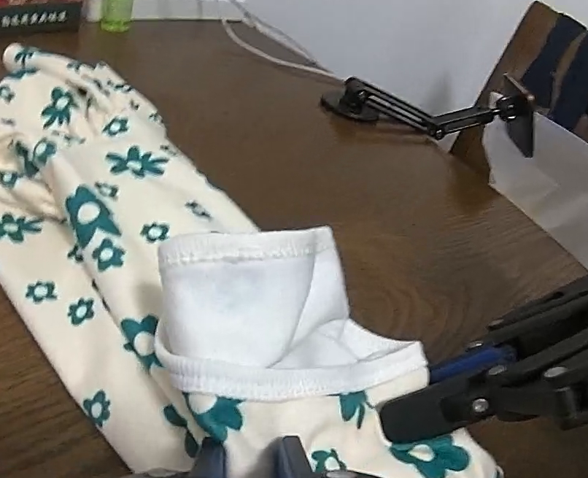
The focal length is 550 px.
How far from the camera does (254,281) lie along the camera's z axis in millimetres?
176

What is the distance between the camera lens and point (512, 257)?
399 millimetres

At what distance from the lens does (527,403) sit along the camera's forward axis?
15.8cm

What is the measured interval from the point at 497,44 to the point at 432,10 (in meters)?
0.273

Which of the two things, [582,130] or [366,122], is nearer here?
[366,122]

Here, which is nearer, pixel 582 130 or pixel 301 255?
pixel 301 255

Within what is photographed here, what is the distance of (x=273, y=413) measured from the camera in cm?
16.1

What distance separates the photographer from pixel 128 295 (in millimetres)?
214

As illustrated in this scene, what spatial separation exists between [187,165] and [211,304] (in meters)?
0.150

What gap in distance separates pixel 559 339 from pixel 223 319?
151 mm

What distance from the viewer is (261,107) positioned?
0.468 metres

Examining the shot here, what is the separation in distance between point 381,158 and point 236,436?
1.119 feet

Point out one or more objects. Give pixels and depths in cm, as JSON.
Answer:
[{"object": "trousers", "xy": [77, 203], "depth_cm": 23.1}]

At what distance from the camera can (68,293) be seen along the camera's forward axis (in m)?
0.225

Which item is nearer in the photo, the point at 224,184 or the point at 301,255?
the point at 301,255

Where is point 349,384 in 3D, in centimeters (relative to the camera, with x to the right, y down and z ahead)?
(1.9, 4.9, 17.9)

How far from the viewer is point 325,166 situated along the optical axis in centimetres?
41.2

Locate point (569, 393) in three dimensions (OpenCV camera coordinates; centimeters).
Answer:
(8.6, 4.4, 14.7)
